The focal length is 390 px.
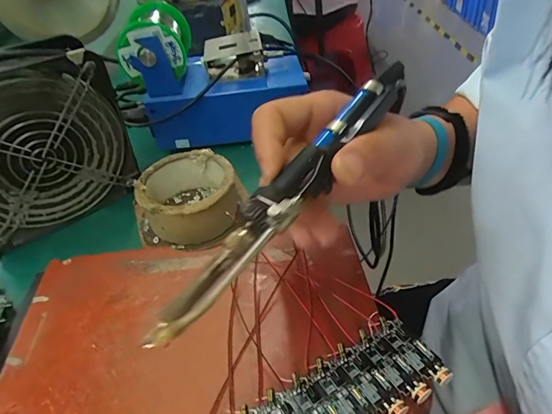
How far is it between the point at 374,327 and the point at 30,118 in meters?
0.299

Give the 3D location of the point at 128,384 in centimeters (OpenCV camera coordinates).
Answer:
(-8.4, 10.1, 22.1)

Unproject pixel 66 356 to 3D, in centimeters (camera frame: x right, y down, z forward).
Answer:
(-12.7, 9.1, 23.5)

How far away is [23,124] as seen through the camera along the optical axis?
30.3 cm

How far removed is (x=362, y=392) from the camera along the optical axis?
20.5 centimetres

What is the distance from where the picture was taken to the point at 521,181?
21.7 cm

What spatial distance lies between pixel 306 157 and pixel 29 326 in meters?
0.211

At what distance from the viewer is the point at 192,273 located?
27.7 cm

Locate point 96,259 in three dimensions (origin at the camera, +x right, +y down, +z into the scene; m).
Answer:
(-0.136, 0.039, 0.293)

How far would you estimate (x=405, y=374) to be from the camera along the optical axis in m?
0.210

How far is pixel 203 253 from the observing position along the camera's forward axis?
0.954 feet

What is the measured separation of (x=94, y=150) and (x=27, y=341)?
175 mm

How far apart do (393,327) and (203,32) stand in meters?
0.537

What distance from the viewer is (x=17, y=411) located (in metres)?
0.213

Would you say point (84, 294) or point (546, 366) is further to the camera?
point (84, 294)

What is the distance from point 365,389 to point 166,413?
0.107 meters

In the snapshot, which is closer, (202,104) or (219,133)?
(202,104)

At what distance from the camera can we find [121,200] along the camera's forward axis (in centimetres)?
40.9

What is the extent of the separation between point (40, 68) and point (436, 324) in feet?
1.339

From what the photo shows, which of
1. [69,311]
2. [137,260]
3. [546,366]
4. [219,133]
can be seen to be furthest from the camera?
[219,133]

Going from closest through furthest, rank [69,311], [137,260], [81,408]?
1. [81,408]
2. [69,311]
3. [137,260]

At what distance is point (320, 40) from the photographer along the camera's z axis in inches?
55.53

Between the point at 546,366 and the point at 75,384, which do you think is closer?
the point at 546,366
